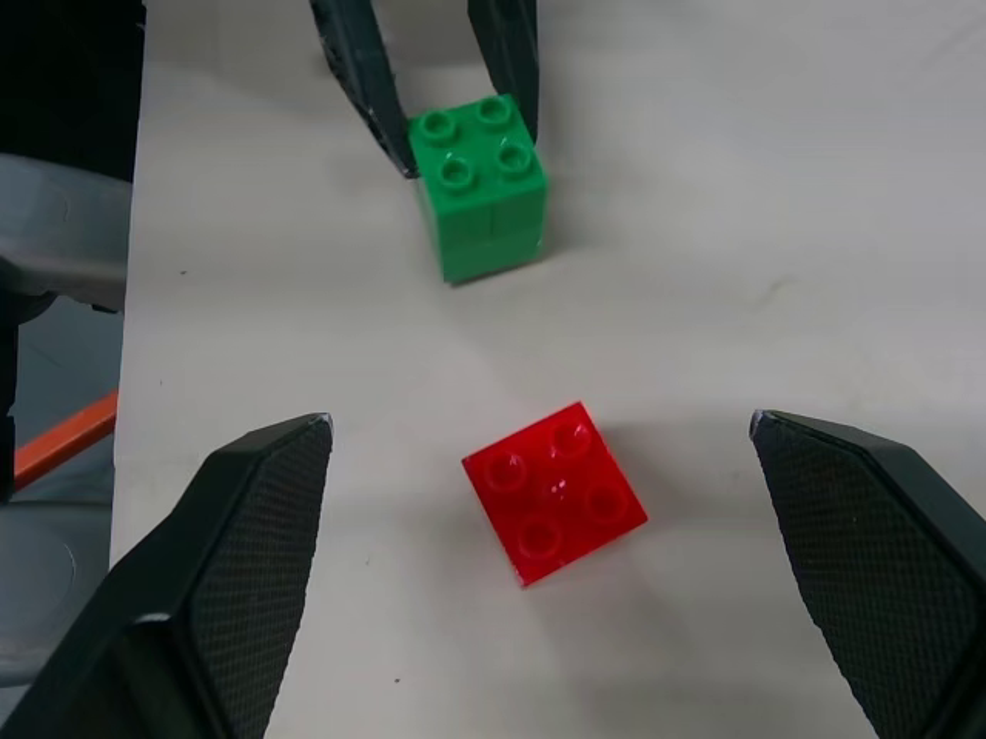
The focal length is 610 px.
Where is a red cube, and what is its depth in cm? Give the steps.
Position in the image: (556, 496)
Edge pixels: (523, 429), (585, 553)
Size in the image = sqrt((585 - 523)^2 + (553 - 429)^2) = 139 px
Real size ≈ 2.9 cm
Distance = focal length * real size / size in the image = 610 * 2.9 / 139 = 12.7 cm
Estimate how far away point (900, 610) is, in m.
0.07
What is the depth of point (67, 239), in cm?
36.9
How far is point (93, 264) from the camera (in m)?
0.38
